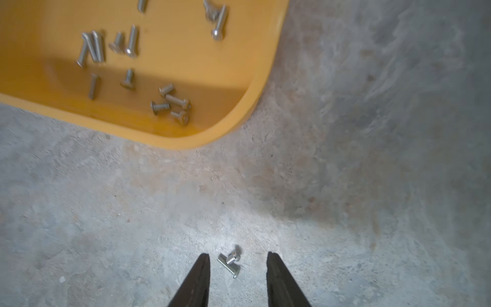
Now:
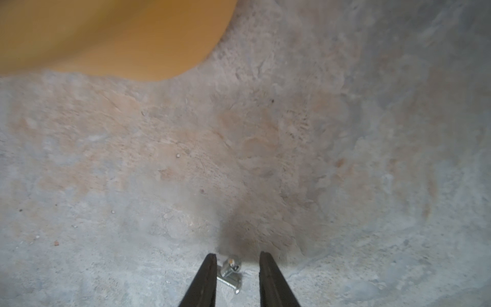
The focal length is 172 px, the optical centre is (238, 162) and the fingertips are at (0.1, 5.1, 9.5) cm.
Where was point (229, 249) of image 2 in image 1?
[234, 245]
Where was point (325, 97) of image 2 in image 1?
[303, 157]
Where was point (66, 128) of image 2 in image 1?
[153, 153]
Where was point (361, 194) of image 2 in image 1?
[326, 223]
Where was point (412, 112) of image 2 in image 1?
[359, 175]
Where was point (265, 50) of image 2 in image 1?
[270, 128]
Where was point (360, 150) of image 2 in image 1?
[325, 193]
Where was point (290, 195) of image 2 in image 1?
[278, 215]
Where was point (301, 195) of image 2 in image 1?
[285, 216]
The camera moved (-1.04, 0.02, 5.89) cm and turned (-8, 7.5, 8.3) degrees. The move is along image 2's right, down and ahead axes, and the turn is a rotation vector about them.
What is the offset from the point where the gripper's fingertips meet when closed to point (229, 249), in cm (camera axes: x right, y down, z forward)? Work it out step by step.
In image 1: (234, 245)
Lens distortion: small, but non-square pixels can throw off triangulation
Depth by eye ≈ 10.5 cm
Right of the camera ≈ -0.5 cm
Down from the camera ≈ 4.9 cm
From the fingertips = (right, down, depth) - fingertips = (-0.5, 4.9, 10.5) - (0.1, 5.1, 9.5) = (-0.6, -0.2, 1.0) cm
Would closing now pinch that exact spot? maybe
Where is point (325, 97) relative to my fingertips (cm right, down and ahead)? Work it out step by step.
In image 1: (303, 157)
Lens distortion: small
With the camera's turn undone = (303, 157) rotated by (8, -7.5, -8.3) degrees = (276, 126)
Disparity in x = 276 - 325 = -49 px
Pixels from centre = 276 - 238 = 38 px
Depth = (focal length × move right - pixels from centre × move ahead) / disparity = (172 × (-1.04) - 38 × 5.89) / (-49) = (-178.88 - 223.82) / (-49) = -402.7 / (-49) = 8.2 cm
Right of the camera ≈ 4.2 cm
Down from the camera ≈ -2.9 cm
From the fingertips = (right, down, depth) - fingertips = (4.2, -2.9, 8.2) - (0.1, 5.1, 9.5) = (4.1, -8.0, -1.3) cm
Would closing now pinch that exact spot? no
